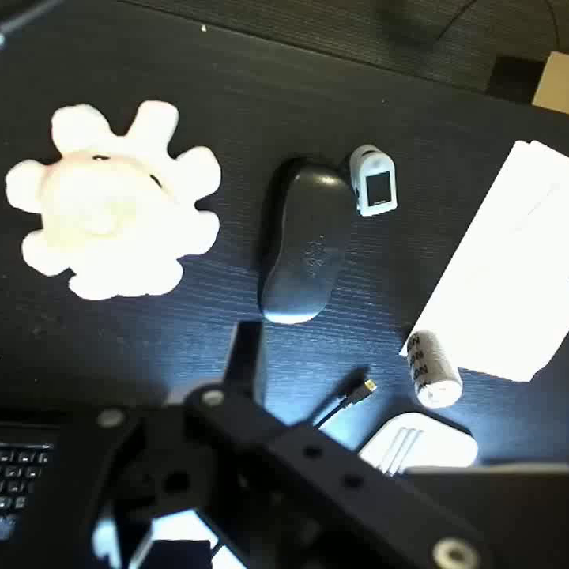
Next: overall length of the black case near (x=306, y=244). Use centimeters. 16.7 cm
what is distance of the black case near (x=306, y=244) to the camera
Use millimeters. 549 mm
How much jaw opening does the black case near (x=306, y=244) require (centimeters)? 8.7 cm
